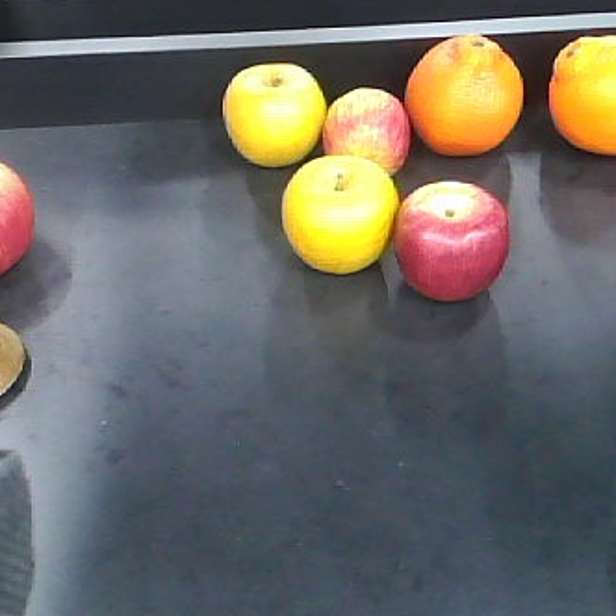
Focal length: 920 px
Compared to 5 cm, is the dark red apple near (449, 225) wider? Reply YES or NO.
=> YES.
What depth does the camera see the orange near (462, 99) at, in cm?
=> 69.7 cm.
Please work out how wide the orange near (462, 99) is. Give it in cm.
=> 9.0 cm.
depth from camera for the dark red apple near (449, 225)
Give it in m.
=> 0.594 m.
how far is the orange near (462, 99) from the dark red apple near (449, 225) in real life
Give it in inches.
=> 5.8 in.
